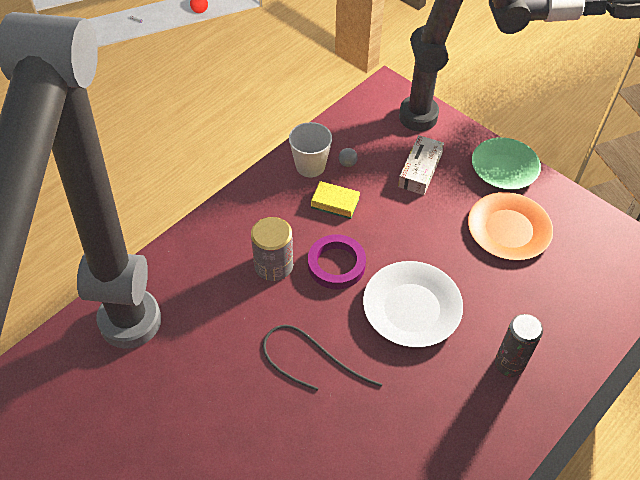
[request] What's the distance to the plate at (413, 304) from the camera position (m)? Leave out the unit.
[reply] 1.38
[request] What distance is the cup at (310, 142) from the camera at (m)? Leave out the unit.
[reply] 1.57
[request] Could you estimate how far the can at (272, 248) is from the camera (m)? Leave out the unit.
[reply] 1.33
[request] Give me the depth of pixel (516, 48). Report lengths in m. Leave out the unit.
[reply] 2.91
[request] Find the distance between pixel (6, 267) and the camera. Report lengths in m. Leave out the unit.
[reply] 0.82
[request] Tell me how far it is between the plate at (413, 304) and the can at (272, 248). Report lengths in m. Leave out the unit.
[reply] 0.28
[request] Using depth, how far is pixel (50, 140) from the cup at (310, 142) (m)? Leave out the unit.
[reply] 0.75
